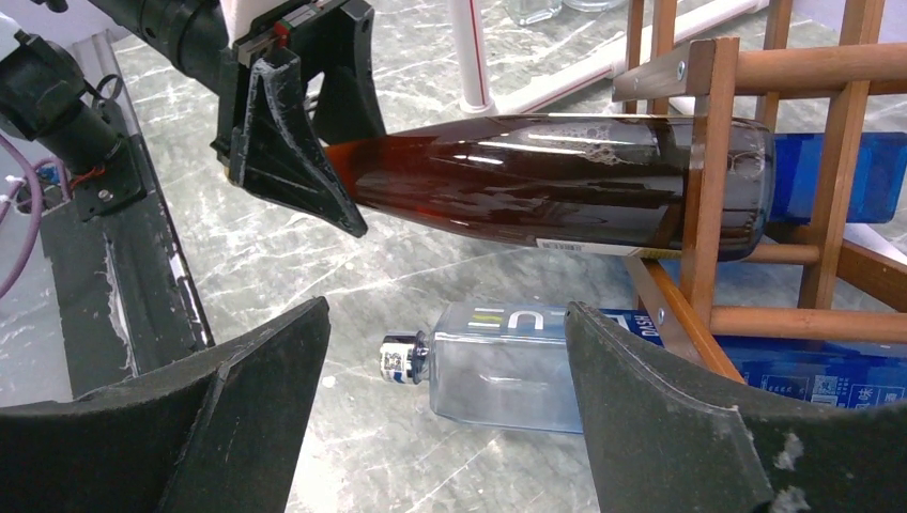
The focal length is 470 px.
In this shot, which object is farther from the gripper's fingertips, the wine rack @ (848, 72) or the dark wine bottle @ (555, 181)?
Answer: The wine rack.
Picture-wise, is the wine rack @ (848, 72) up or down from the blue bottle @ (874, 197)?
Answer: Up.
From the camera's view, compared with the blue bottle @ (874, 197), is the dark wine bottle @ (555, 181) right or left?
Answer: Left.
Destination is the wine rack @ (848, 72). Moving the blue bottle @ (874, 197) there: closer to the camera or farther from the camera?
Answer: Closer.
